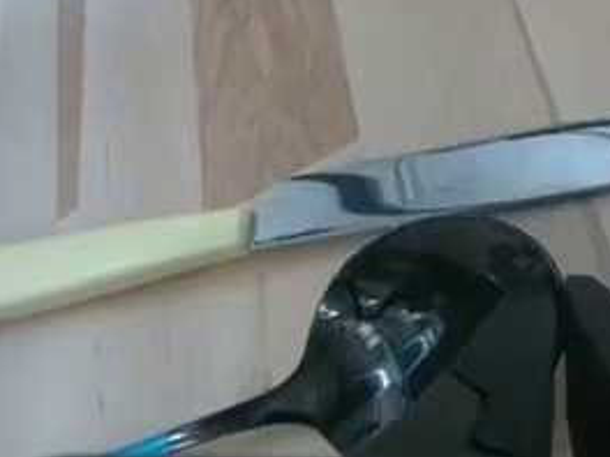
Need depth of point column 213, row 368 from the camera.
I'd estimate 17 cm.
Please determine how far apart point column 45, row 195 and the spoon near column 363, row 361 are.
Just about 14 cm.
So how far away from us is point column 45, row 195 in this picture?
24 cm or so.
